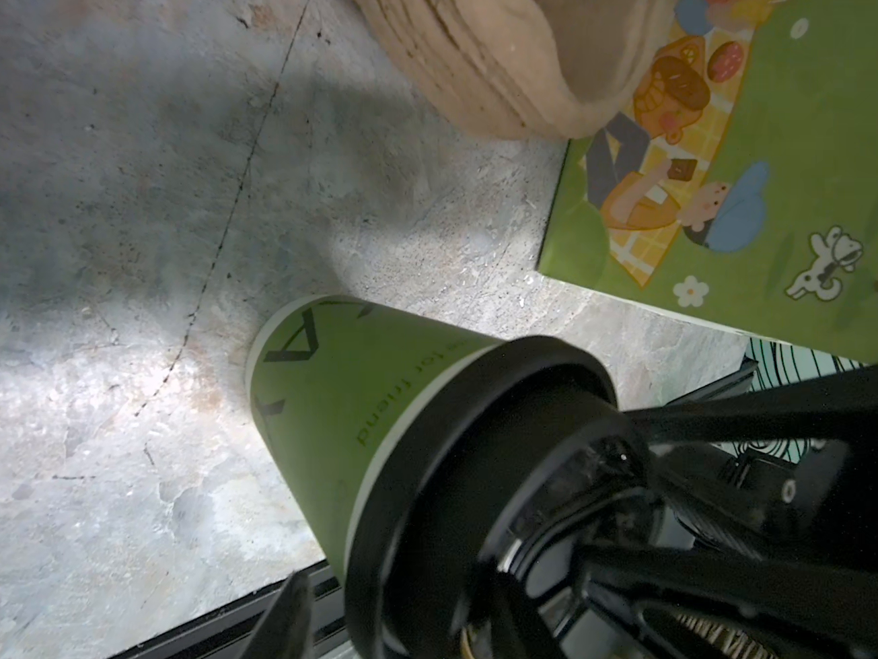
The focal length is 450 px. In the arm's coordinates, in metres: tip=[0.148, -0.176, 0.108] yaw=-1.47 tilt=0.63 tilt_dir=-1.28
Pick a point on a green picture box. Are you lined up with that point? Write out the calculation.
Green picture box: at (875, 163)
Spot straight below the gripper: (389, 597)
Gap right in the picture ≈ 0.202 m
Gap up in the picture ≈ 0.079 m
Picture right, in the arm's axes = (cos(yaw), sin(yaw)) = (cos(-1.47), sin(-1.47)) = (0.101, -0.995)
Picture up, in the arm's axes = (-sin(yaw), cos(yaw)) = (0.995, 0.101)
Move = gap right · picture right + gap up · picture up = 0.202 · (0.101, -0.995) + 0.079 · (0.995, 0.101) = (0.099, -0.193) m
Target = tip + move = (0.148, -0.176) + (0.099, -0.193) = (0.247, -0.369) m
Length of the move = √(0.099² + (-0.193)²) = 0.217 m
Lined up (within 0.02 m)? 0.217 ≥ 0.02, so no
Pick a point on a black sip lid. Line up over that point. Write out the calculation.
Black sip lid: at (428, 513)
Spot straight below the gripper: (389, 597)
Gap right in the picture ≈ 0.006 m
Gap up in the picture ≈ 0.019 m
Picture right, in the arm's axes = (cos(yaw), sin(yaw)) = (cos(-1.47), sin(-1.47)) = (0.101, -0.995)
Picture up, in the arm's axes = (-sin(yaw), cos(yaw)) = (0.995, 0.101)
Move = gap right · picture right + gap up · picture up = 0.006 · (0.101, -0.995) + 0.019 · (0.995, 0.101) = (0.020, -0.004) m
Target = tip + move = (0.148, -0.176) + (0.020, -0.004) = (0.168, -0.180) m
Length of the move = √(0.020² + (-0.004)²) = 0.02040 m
Lined up before moving (within 0.02 m)? 0.02040 ≥ 0.02, so no
